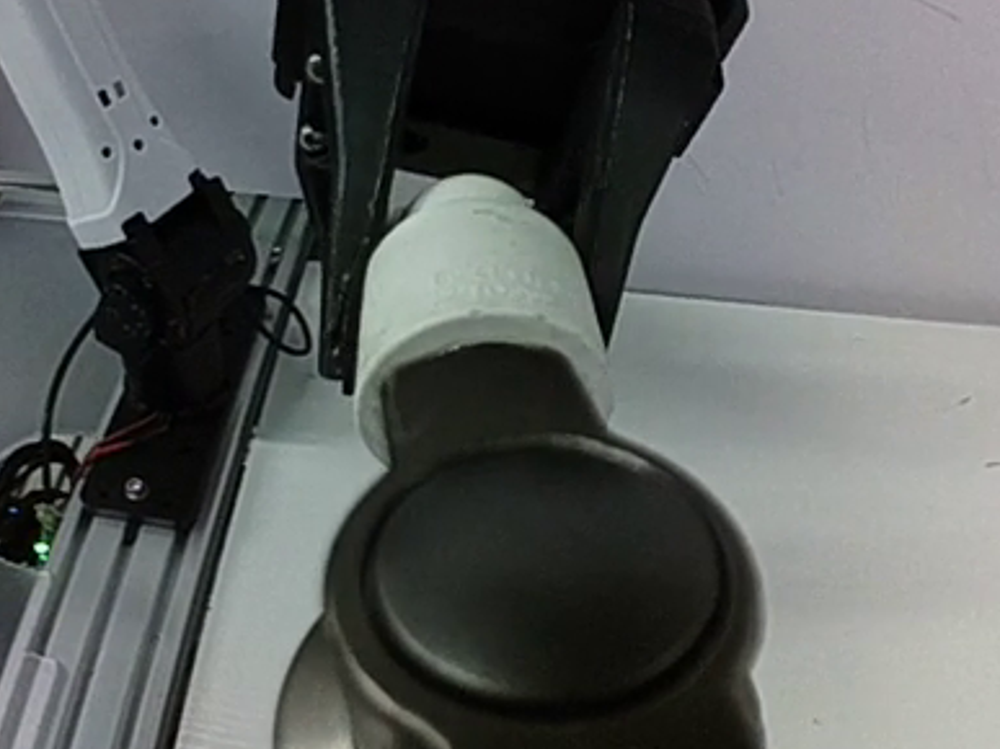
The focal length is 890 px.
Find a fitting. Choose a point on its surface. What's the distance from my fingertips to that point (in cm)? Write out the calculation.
Where the fingertips would meet: pixel (525, 718), depth ≈ 9.4 cm
Fitting: pixel (476, 300), depth ≈ 12.1 cm
Ahead = object depth − fingertip depth = 12.1 − 9.4 = 2.7 cm
Right of the fingertips ≈ -0.6 cm
Down from the fingertips ≈ -4.7 cm
Total distance = √(ahead² + right² + down²) = √(2.7² + (-0.6)² + (-4.7)²) = 5.5 cm
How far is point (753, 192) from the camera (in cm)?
64.0
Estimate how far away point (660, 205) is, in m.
0.648
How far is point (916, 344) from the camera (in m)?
0.660
